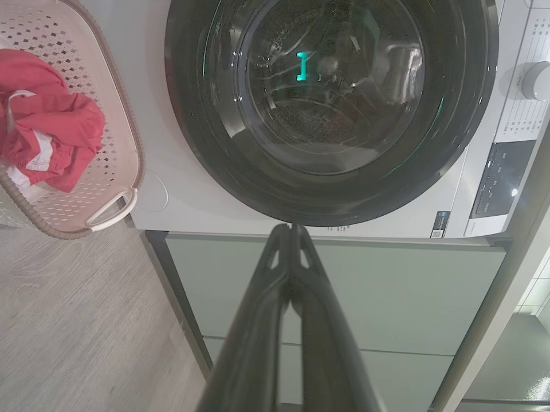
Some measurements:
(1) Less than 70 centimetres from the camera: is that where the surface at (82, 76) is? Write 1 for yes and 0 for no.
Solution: 1
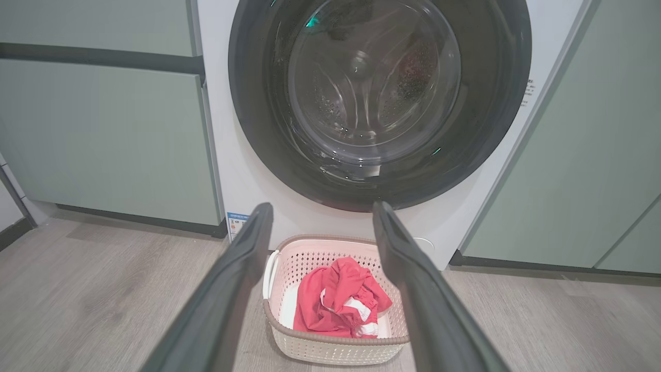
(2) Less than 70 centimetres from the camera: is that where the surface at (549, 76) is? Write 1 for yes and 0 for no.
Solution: 1
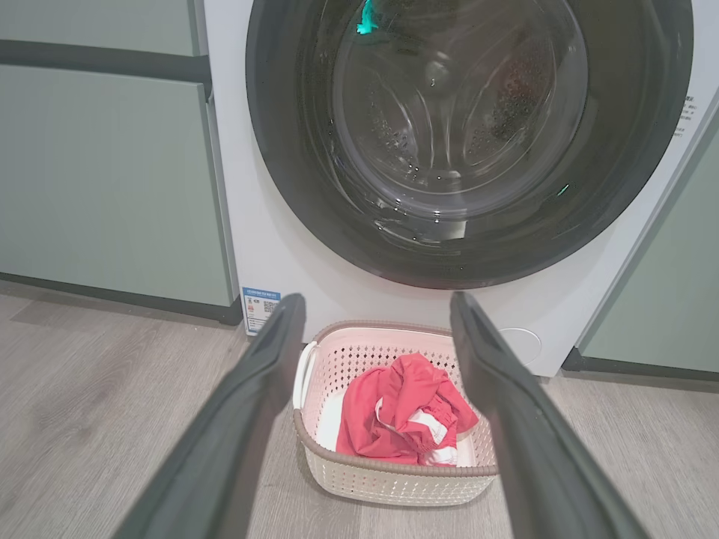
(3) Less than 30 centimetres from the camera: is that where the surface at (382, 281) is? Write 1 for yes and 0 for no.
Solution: 0
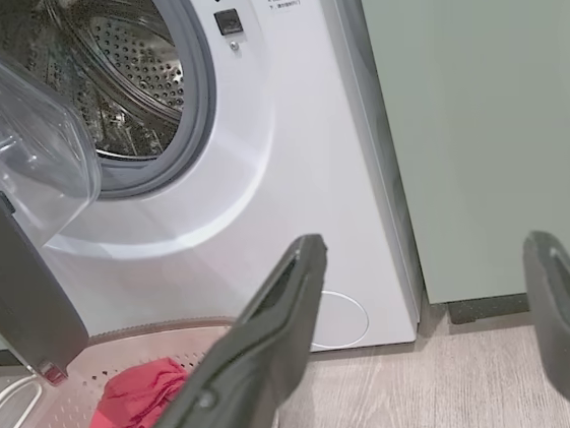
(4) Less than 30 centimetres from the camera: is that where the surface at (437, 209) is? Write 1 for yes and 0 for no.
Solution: 0
